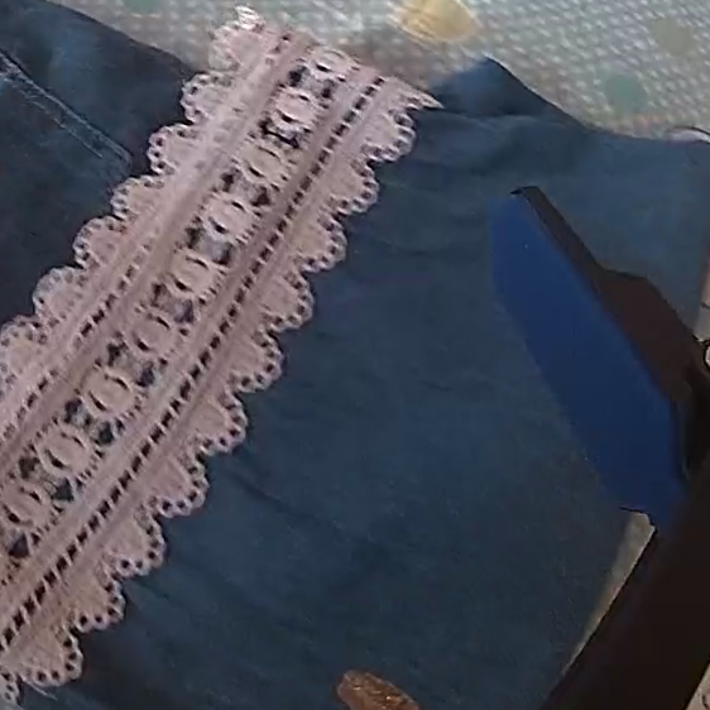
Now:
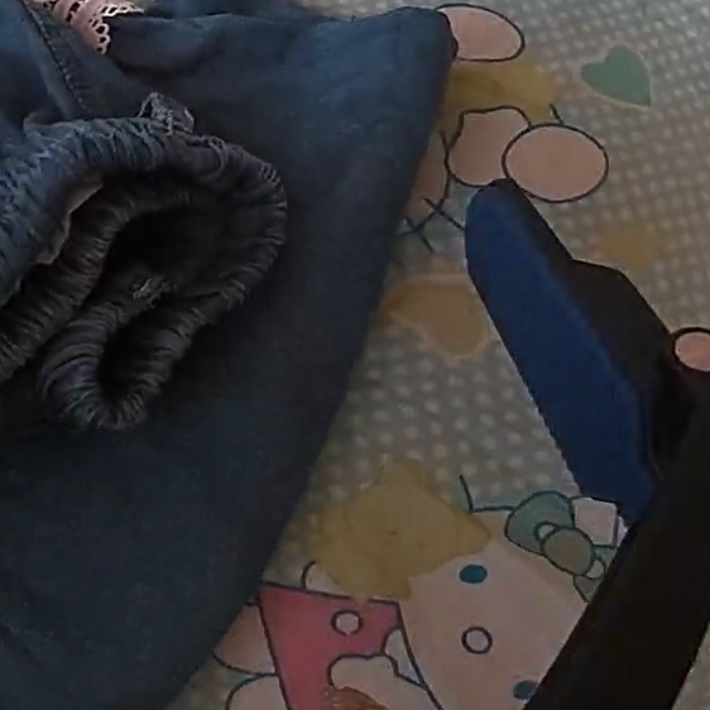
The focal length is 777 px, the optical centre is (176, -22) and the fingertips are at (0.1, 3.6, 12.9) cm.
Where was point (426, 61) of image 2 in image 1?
[709, 192]
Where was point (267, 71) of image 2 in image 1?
[556, 177]
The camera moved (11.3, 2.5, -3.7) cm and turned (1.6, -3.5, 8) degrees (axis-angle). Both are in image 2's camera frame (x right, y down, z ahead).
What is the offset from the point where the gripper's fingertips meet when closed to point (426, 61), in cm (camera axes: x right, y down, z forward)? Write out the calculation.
In image 1: (709, 192)
Lens distortion: too large to triangulate
Estimated depth ≈ 21.6 cm
Right of the camera ≈ 7.2 cm
Down from the camera ≈ 2.4 cm
Offset = (right, down, depth) - fingertips = (7.2, 2.4, 21.6) - (0.1, 3.6, 12.9) = (7.1, -1.2, 8.7) cm
Between the fingers? no
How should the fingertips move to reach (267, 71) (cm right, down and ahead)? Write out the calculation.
In image 1: (556, 177)
Lens distortion: too large to triangulate
Estimated depth ≈ 23.6 cm
Right of the camera = (x - centre x) × depth / focal length = (267 - 176) × 23.6 / 777 = 2.8 cm
Down from the camera = (y - centre y) × depth / focal length = (71 - (-22)) × 23.6 / 777 = 2.8 cm
Offset = (right, down, depth) - fingertips = (2.8, 2.8, 23.6) - (0.1, 3.6, 12.9) = (2.7, -0.8, 10.7) cm
Between the fingers? no
